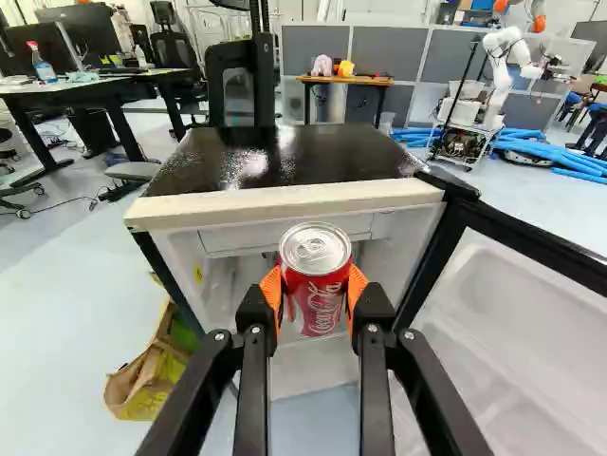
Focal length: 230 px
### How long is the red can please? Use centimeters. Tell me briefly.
Somewhere around 10.4 centimeters.

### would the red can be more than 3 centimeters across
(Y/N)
Y

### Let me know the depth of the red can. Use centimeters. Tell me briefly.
18.0 centimeters, roughly.

